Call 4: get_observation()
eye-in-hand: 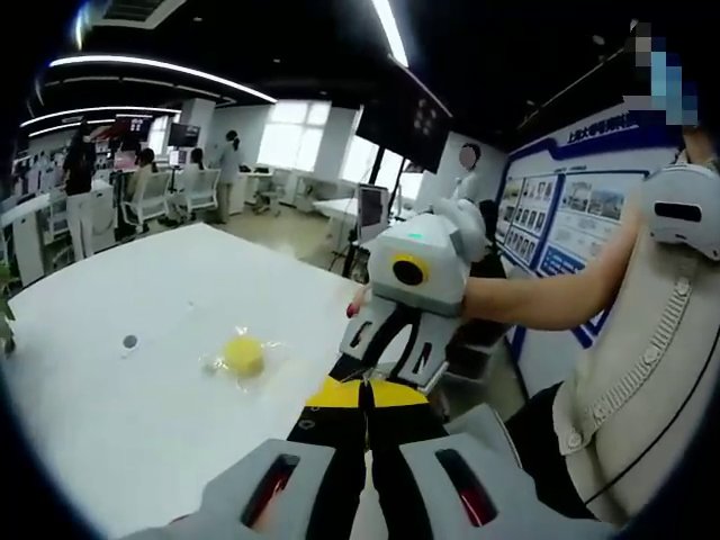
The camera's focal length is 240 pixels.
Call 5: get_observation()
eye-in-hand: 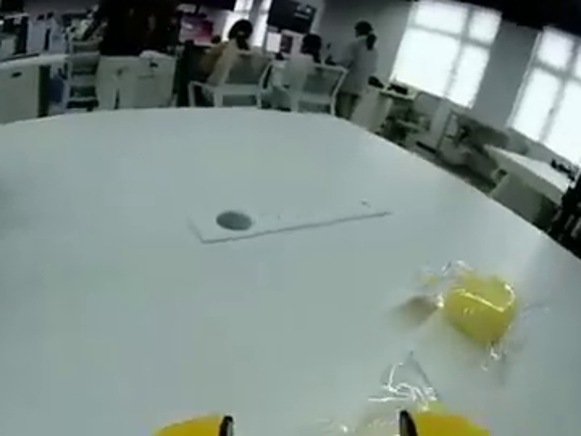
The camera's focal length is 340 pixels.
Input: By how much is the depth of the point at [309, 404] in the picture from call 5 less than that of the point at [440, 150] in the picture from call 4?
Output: 0.86 metres
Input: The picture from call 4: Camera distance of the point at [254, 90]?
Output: around 3.52 metres
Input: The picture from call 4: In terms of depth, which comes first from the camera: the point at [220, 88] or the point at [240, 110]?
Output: the point at [220, 88]
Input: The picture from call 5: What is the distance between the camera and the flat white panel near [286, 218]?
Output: around 0.43 metres
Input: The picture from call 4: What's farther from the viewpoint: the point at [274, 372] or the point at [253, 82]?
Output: the point at [253, 82]
